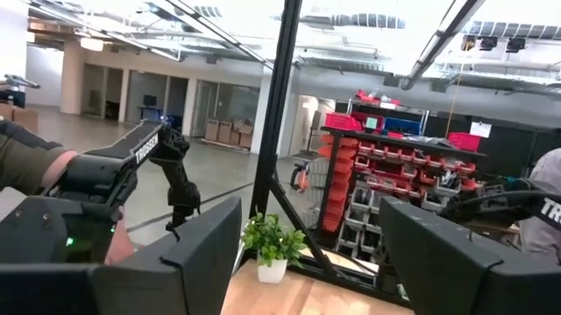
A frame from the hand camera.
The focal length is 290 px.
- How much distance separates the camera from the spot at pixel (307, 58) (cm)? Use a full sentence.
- The depth of the spot at pixel (307, 58) is 509.1 cm.
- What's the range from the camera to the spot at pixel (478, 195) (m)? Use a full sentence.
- The spot at pixel (478, 195) appears at a camera distance of 0.424 m.
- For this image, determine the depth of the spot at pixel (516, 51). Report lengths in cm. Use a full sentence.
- From the lens, the spot at pixel (516, 51) is about 381.1 cm away.
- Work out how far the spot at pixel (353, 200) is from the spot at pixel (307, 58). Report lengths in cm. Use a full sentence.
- The spot at pixel (353, 200) and the spot at pixel (307, 58) sit about 346.3 cm from each other.
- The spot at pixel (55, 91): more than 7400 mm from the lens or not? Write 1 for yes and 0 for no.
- 0
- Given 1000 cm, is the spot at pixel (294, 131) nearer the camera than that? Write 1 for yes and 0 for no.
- 1
